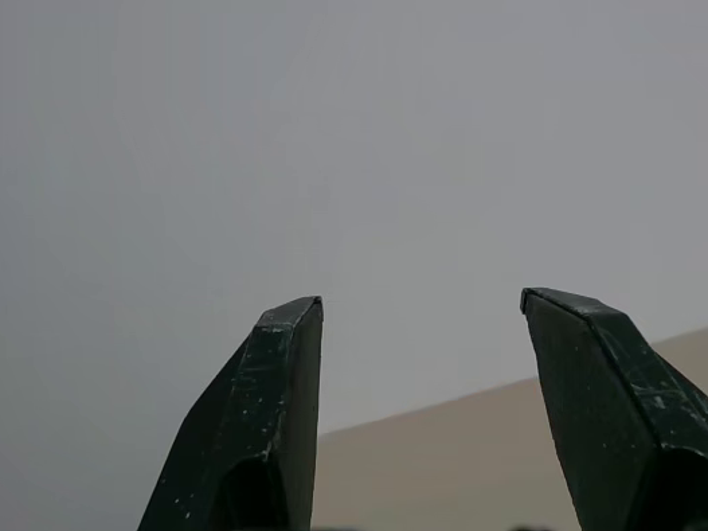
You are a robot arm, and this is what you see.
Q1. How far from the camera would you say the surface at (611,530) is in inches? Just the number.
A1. 2.7

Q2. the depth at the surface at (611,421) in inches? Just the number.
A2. 2.7

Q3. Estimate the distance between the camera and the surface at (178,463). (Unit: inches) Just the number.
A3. 2.4

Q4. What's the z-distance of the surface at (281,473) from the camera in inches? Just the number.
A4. 2.5

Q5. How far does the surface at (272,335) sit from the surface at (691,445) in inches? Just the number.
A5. 2.1

